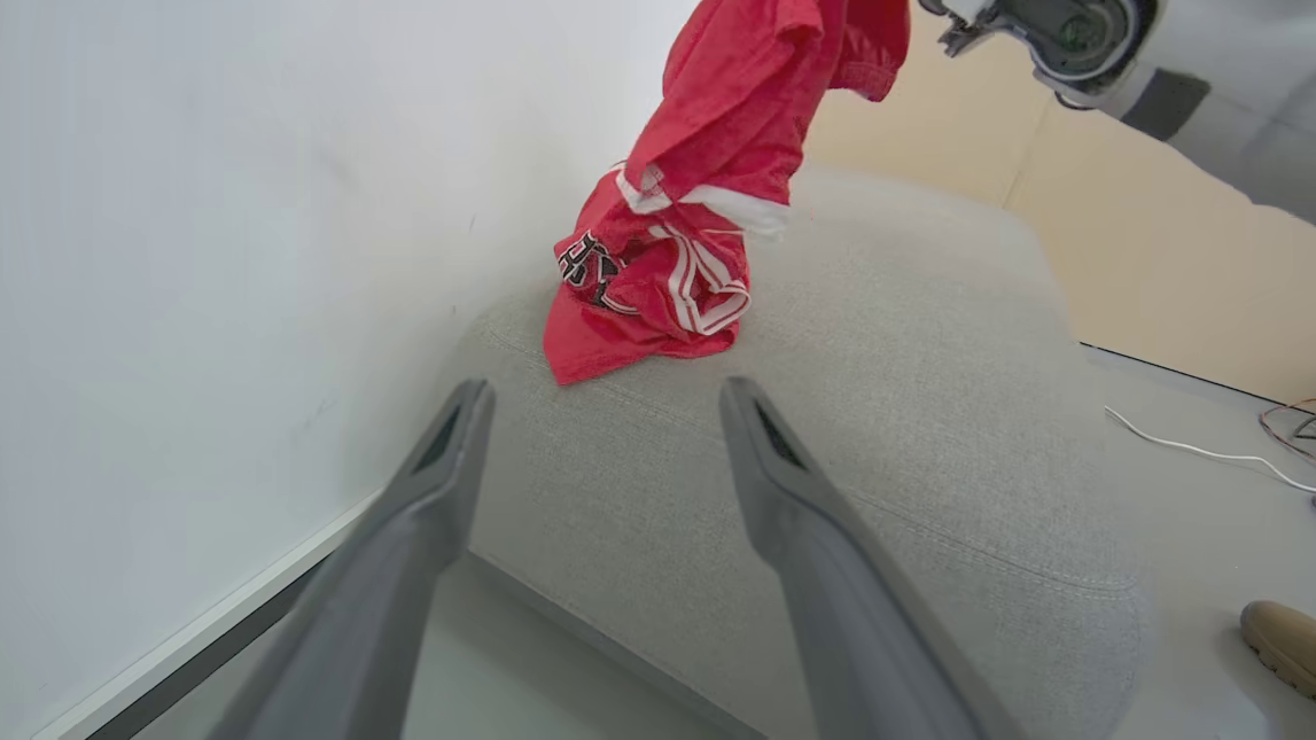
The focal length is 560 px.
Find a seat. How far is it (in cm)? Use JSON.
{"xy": [889, 431], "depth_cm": 37.8}
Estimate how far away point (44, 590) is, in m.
0.370
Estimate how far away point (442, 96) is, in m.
0.528
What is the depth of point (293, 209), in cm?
43.8
